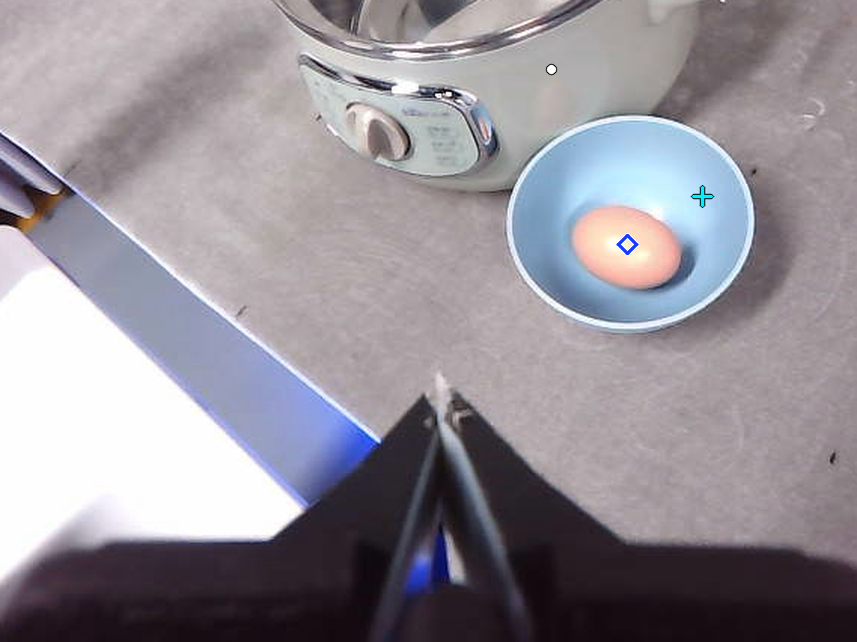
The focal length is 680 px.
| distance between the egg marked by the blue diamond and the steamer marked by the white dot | 9.8 centimeters. |
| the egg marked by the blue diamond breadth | 5.8 centimeters. |
